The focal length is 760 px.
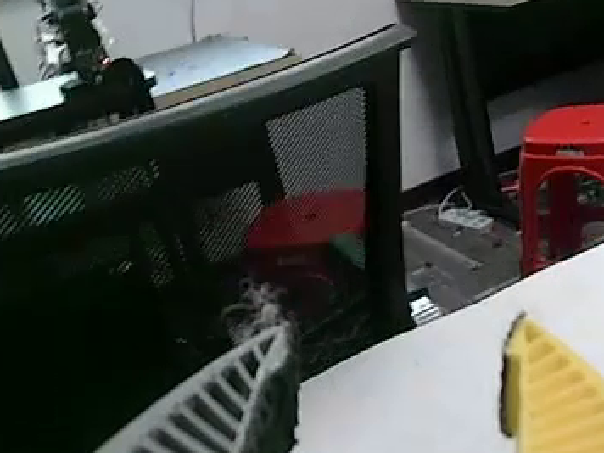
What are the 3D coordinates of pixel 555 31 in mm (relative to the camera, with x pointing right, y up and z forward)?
(754, 580, 2201)

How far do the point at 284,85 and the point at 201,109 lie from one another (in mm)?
62

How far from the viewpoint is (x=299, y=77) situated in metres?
0.56

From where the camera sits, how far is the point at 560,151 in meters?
1.63

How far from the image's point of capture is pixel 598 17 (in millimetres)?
2216

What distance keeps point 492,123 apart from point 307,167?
1779 millimetres

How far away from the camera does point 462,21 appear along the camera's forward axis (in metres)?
2.13

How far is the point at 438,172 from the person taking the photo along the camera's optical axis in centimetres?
242.5

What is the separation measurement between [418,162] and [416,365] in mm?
1956

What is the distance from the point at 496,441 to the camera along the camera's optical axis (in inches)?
15.53

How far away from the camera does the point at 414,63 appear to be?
2.32 metres

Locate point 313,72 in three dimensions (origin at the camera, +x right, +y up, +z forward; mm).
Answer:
(8, 114, 559)

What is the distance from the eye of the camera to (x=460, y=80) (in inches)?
86.59

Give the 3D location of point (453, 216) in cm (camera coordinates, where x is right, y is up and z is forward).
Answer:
(44.2, 2.9, 219.8)

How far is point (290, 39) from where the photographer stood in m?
2.25

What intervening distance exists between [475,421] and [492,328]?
82 millimetres
